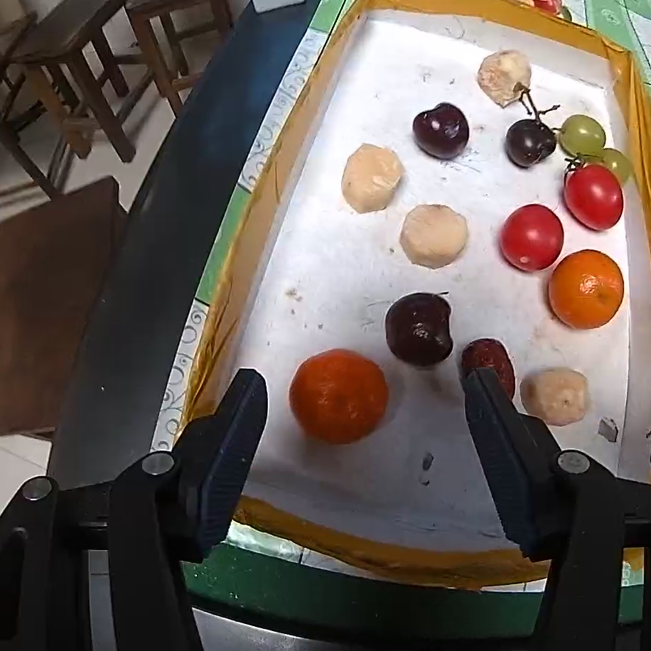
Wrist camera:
To grasp the pale fruit chunk located at (x=372, y=171), the gripper must open about 25 mm.
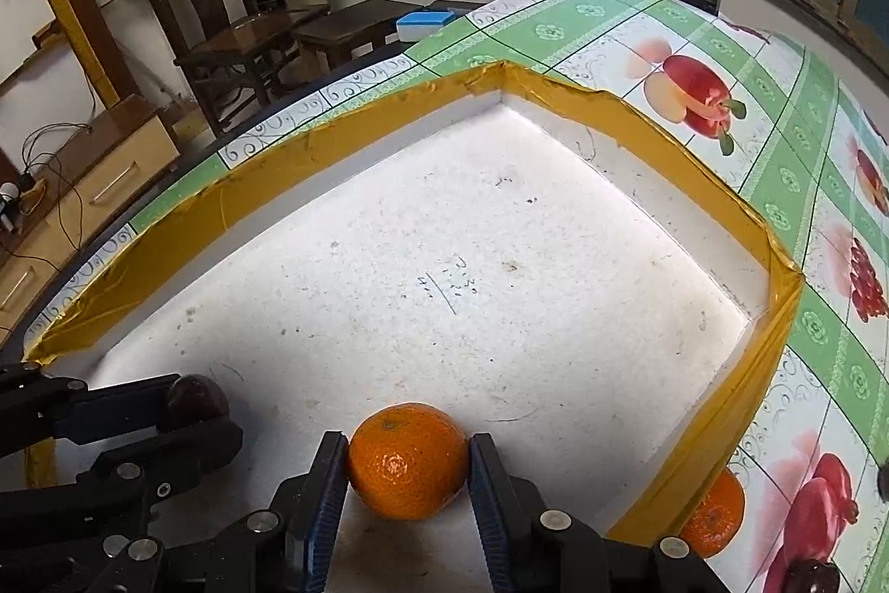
To grasp the mandarin located at (x=410, y=451), the gripper must open about 33 mm.
